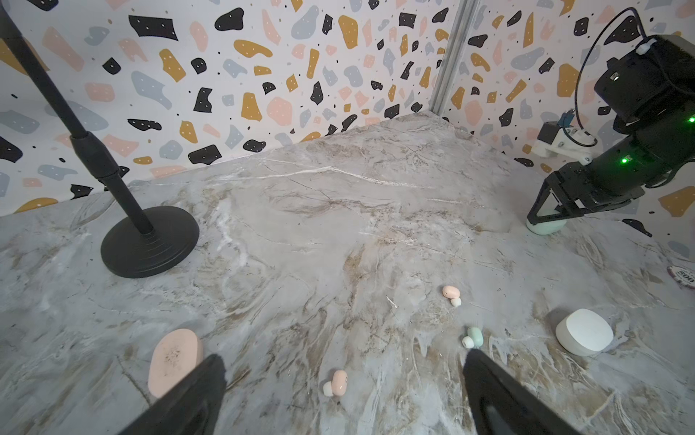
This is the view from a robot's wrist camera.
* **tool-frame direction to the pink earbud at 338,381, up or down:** Down.
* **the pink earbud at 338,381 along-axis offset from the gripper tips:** 9 centimeters.
